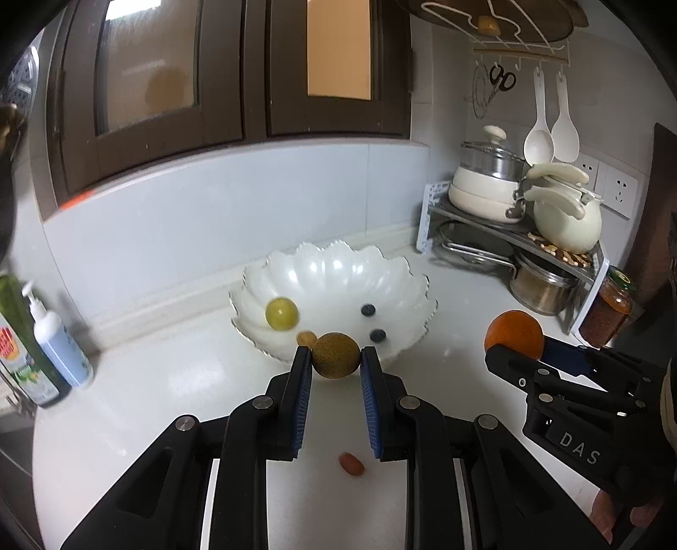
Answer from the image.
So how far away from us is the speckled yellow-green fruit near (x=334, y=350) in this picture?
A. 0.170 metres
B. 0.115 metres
B
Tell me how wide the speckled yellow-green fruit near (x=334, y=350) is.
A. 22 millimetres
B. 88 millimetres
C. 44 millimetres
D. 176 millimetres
A
